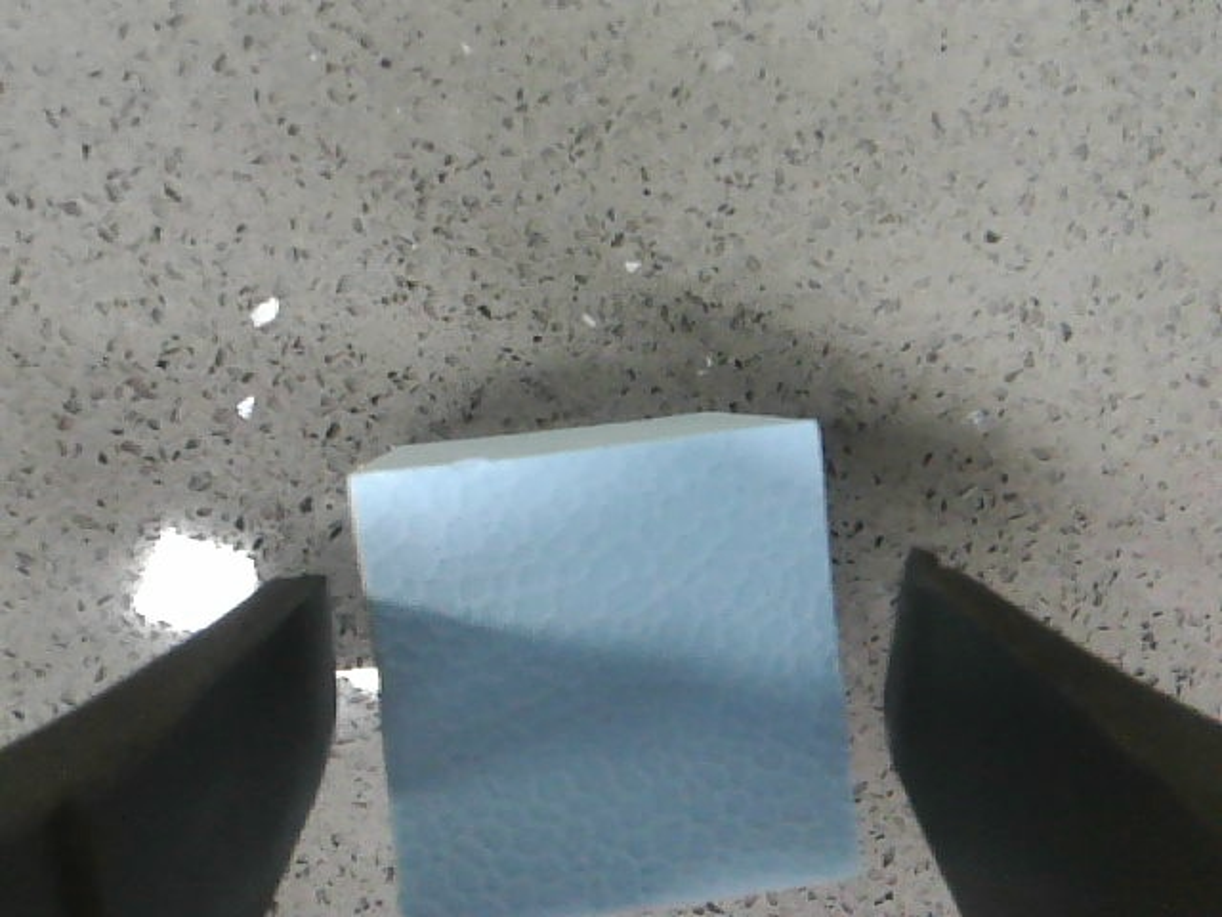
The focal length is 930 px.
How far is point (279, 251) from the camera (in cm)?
17.2
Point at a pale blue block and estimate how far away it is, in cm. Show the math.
Pixel: (604, 629)
Edges: (383, 693), (834, 643)
Size in the image = sqrt((834 - 383)^2 + (693 - 643)^2) = 454 px
Actual size: about 5.7 cm
Distance = focal length * actual size / size in the image = 930 * 5.7 / 454 = 11.7 cm
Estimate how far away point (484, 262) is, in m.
0.176
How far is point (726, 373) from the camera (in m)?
0.182
